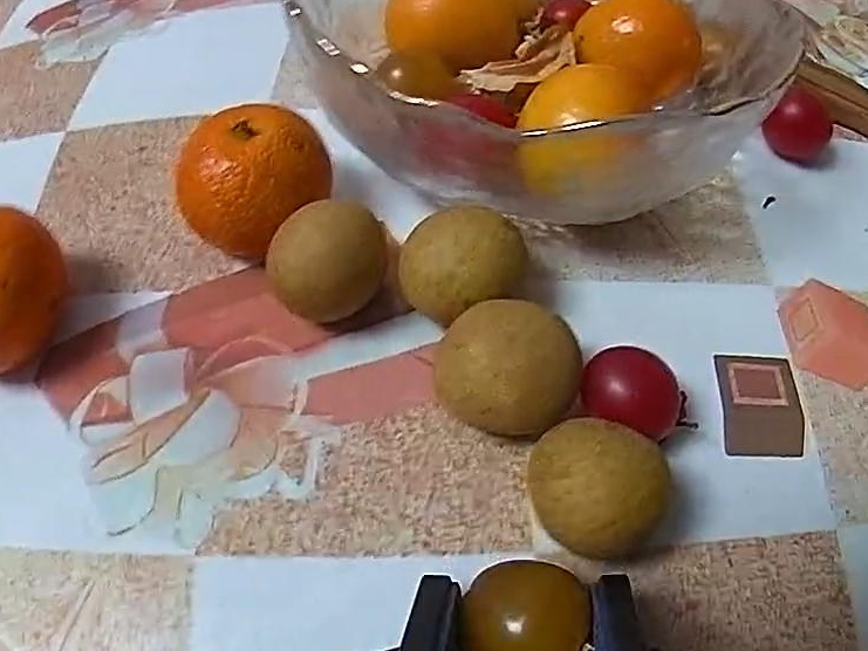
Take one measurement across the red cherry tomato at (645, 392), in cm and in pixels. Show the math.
Real size ≈ 2.2 cm
Edge pixels: (584, 369), (687, 409)
Apparent size = sqrt((687 - 584)^2 + (409 - 369)^2) = 110 px
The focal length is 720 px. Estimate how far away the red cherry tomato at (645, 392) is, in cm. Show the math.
Depth = focal length * real size / apparent size = 720 * 2.2 / 110 = 14.4 cm
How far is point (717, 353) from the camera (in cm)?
16.0
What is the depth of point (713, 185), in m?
0.186
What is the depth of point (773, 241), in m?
0.178
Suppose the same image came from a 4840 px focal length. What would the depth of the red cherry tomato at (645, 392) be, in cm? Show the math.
Depth = focal length * real size / apparent size = 4840 * 2.2 / 110 = 96.8 cm
